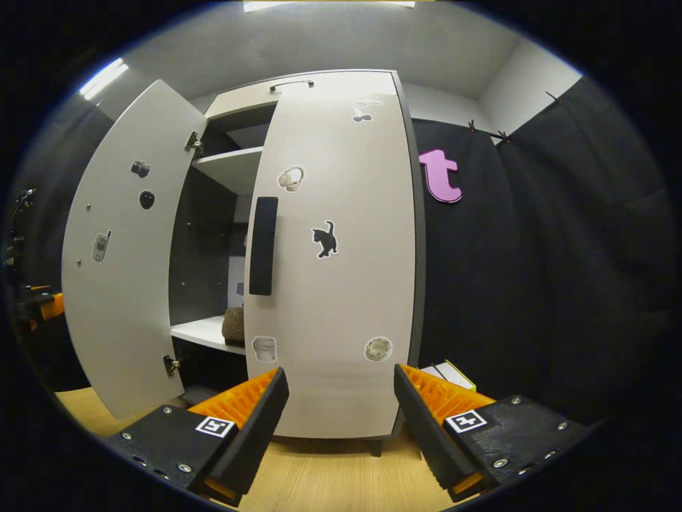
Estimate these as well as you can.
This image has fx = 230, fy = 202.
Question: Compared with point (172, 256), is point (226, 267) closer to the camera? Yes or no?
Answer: No

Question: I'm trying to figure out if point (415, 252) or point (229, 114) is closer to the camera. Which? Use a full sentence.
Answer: Of point (415, 252) and point (229, 114), the one in front from the camera's view is point (415, 252).

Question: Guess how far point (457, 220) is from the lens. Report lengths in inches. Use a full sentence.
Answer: In camera coordinates, point (457, 220) has a depth of 30.8in.

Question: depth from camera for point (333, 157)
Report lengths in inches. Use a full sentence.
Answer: The estimated depth of point (333, 157) from the camera is 12.9in.

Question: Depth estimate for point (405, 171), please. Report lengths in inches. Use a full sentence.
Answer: Point (405, 171) appears at a camera distance of 13.0in.

